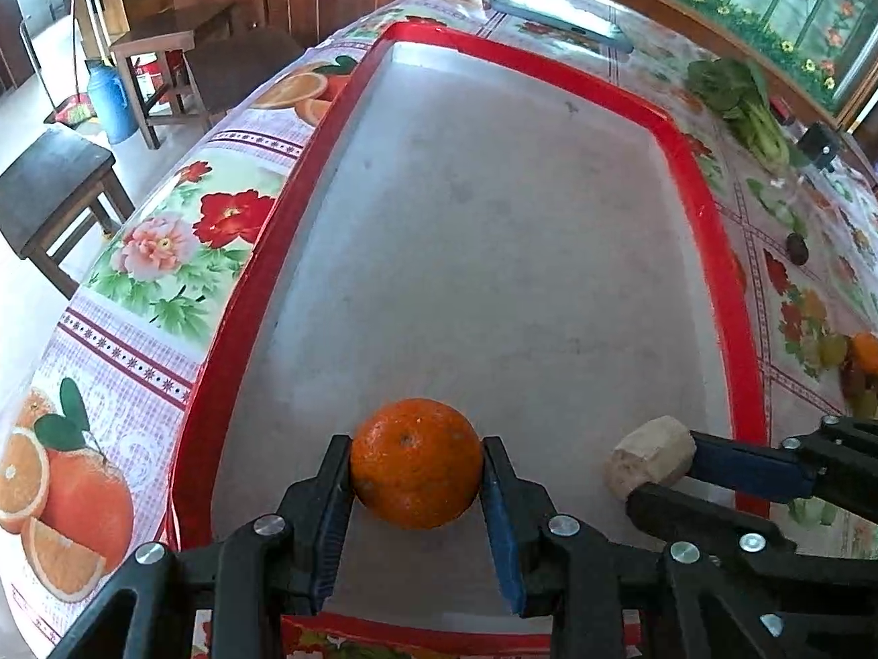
Q: Check whether the width of the orange seen at (415, 453) is under 4.6 cm.
A: Yes.
Q: Judging from the image, how far is the orange seen at (415, 453) from the wide pale beige cut chunk seen at (654, 453) (cm)? Roughly is fine. Reply in plain English.
A: A string stretched from the orange seen at (415, 453) to the wide pale beige cut chunk seen at (654, 453) would measure 8 cm.
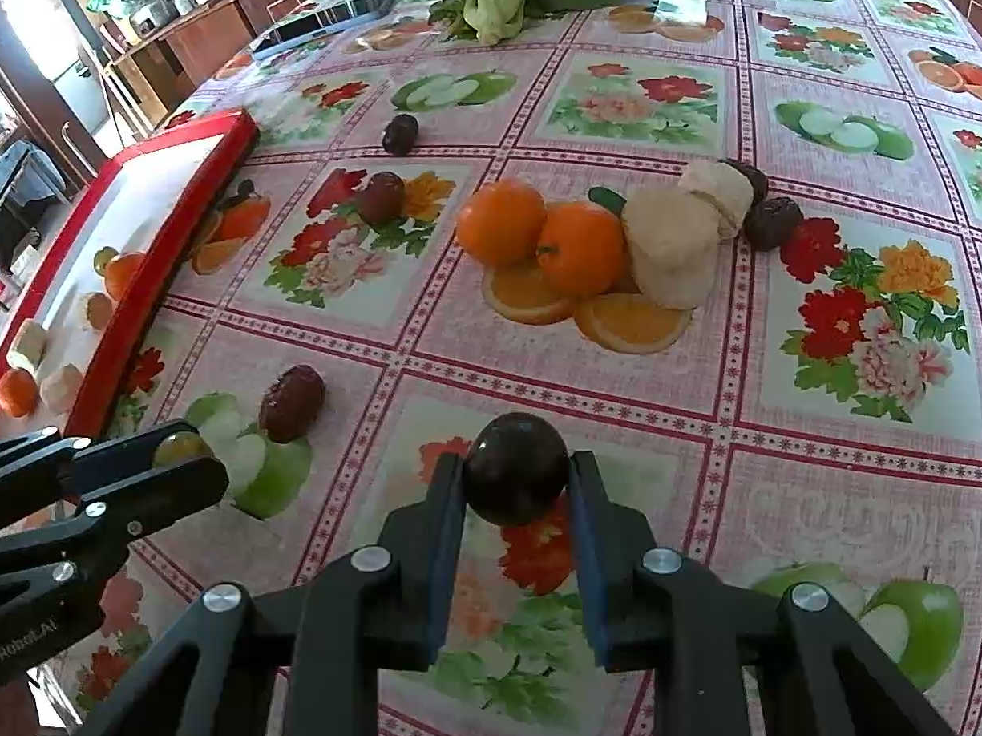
Q: Check whether the width of the dark purple fruit seen at (515, 462) is under 1 cm.
A: No.
Q: Judging from the image, how far is the orange seen at (498, 227) from the phone seen at (337, 17) (cm)? Roughly is fine. Reply in plain English.
A: A string stretched from the orange seen at (498, 227) to the phone seen at (337, 17) would measure 43 cm.
